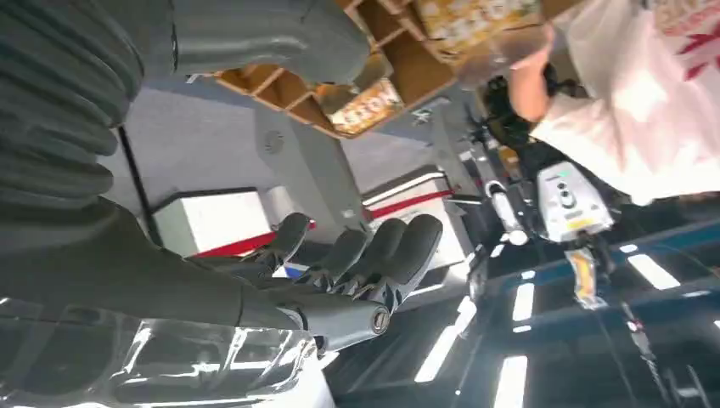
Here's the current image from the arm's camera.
The camera's distance to point [604, 252] comes out to 1.86 m.
Point [696, 148] lies at roughly 0.70 m from the camera.
Point [417, 178] and point [441, 121] sit about 3.98 m from each other.
The range from the camera to point [417, 178] is 7.50 m.
Point [392, 192] lies at roughly 7.57 m from the camera.
Measured point to point, point [642, 24] and point [604, 252] are 1.48 m apart.
